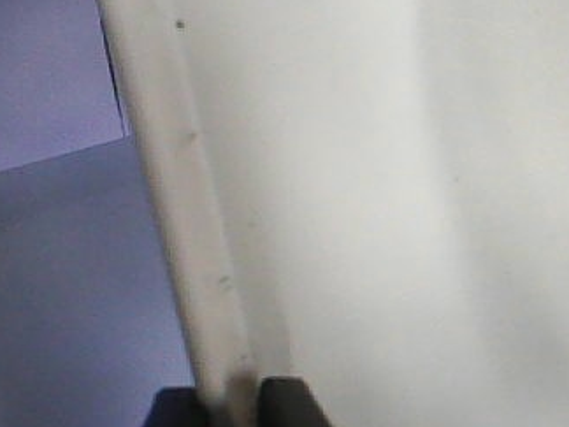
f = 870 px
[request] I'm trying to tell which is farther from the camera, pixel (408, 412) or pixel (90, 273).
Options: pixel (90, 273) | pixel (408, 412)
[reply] pixel (90, 273)
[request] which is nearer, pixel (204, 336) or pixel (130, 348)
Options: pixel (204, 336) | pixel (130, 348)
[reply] pixel (204, 336)
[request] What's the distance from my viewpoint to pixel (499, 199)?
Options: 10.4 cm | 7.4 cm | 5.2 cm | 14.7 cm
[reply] 14.7 cm
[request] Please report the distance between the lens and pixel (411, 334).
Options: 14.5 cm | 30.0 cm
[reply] 14.5 cm
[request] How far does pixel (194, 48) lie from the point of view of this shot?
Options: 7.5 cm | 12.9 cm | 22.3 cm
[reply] 12.9 cm
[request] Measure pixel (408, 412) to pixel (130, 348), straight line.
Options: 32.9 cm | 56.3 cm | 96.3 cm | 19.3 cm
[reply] 96.3 cm
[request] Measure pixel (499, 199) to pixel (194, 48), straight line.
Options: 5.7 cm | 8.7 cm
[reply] 5.7 cm
